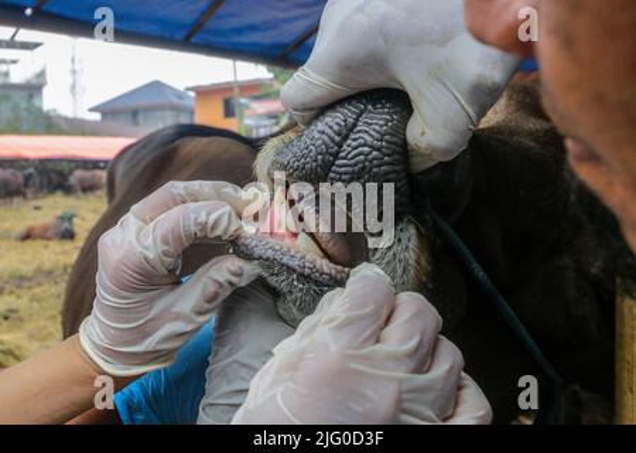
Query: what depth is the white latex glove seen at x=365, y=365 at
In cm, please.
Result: Along the camera's viewing axis, the white latex glove seen at x=365, y=365 is 54.9 cm out.
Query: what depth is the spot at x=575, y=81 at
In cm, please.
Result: Along the camera's viewing axis, the spot at x=575, y=81 is 41.1 cm out.
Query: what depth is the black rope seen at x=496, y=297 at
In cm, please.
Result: Along the camera's viewing axis, the black rope seen at x=496, y=297 is 73.2 cm out.
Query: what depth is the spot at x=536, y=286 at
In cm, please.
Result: Along the camera's viewing axis, the spot at x=536, y=286 is 75.7 cm out.
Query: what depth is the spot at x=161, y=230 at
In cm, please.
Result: Along the camera's viewing axis, the spot at x=161, y=230 is 62.7 cm out.
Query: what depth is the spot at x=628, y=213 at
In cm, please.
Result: Along the camera's viewing axis, the spot at x=628, y=213 is 43.0 cm out.
